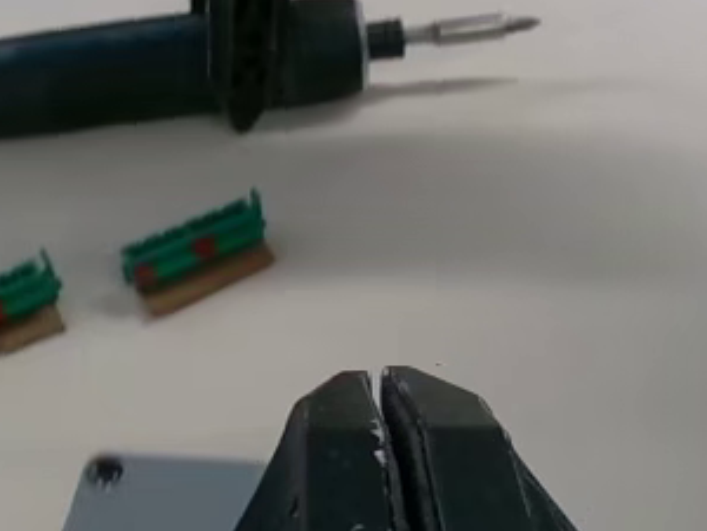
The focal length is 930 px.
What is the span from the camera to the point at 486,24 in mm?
368

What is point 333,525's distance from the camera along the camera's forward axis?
0.211 feet

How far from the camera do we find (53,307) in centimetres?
26.9

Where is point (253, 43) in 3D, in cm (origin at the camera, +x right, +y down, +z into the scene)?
(-3.3, -7.1, 30.1)

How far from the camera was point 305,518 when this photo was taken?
65 mm

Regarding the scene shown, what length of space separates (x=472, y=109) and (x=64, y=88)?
0.470 ft

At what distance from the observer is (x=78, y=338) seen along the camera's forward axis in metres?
0.264

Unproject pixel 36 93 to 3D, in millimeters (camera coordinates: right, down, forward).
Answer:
(-113, -61, 324)

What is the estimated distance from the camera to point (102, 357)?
258 mm

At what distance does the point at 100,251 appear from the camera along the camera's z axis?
28.9 cm

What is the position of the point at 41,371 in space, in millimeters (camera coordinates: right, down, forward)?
(-89, 30, 255)

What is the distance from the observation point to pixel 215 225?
26.9 cm

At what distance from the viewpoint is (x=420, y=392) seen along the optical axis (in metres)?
0.081
